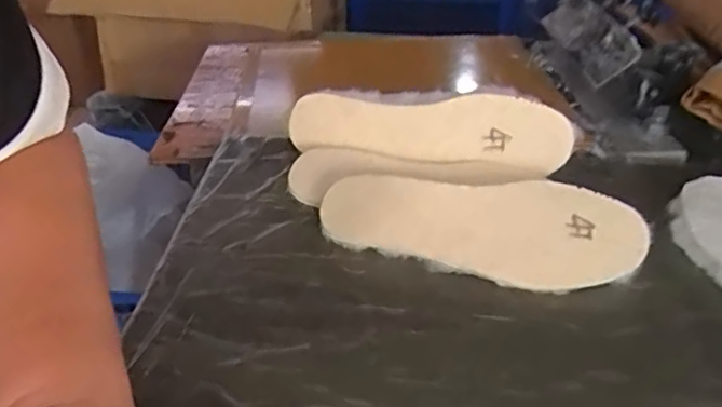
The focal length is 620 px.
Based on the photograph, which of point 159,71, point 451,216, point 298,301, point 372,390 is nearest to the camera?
point 372,390

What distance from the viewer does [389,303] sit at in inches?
18.56

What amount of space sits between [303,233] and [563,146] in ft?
0.79

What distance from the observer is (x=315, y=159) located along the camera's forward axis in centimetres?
60.1

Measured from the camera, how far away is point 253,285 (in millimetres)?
481

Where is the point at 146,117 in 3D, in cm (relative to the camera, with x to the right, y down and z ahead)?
(-42.9, -17.2, 124.8)

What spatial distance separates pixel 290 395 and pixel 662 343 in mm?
269

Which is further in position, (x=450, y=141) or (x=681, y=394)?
(x=450, y=141)

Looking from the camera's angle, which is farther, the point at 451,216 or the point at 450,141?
the point at 450,141

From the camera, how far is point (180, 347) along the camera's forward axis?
1.388ft

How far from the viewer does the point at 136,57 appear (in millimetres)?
1227

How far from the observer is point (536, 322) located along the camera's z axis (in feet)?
1.53

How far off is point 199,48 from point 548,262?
87.1cm

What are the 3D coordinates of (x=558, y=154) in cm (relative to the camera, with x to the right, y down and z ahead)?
(17.6, -4.3, 55.6)

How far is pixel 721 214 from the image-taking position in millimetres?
541

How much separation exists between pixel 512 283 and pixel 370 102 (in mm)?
213

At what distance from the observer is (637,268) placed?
495 millimetres

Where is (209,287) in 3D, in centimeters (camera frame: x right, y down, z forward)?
(-11.4, 6.3, 47.0)

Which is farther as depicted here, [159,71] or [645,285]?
[159,71]

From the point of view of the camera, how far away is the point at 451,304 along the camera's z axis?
0.47m

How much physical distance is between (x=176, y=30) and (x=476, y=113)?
80.8 centimetres

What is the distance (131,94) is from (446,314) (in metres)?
0.98

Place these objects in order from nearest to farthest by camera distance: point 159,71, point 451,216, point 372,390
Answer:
point 372,390 → point 451,216 → point 159,71
